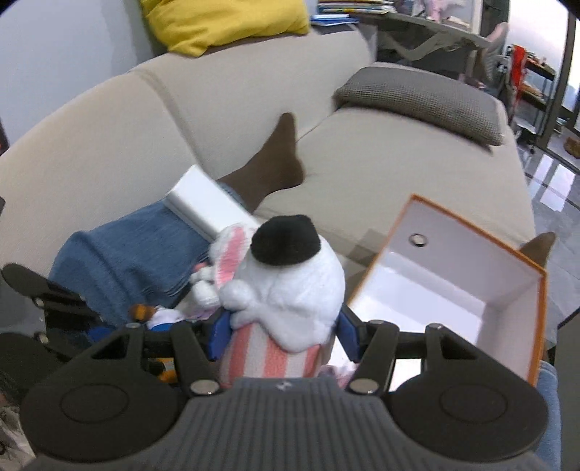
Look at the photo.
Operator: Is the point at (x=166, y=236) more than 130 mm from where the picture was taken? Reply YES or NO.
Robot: YES.
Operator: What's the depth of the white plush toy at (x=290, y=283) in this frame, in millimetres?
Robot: 114 mm.
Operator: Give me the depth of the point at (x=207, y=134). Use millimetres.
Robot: 449 mm.
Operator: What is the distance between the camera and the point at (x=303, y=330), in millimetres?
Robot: 110 mm.
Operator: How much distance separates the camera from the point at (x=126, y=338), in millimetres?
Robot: 75 mm.
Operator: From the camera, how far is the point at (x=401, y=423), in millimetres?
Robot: 42 mm.
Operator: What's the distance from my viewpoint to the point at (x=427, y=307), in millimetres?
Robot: 322 mm.
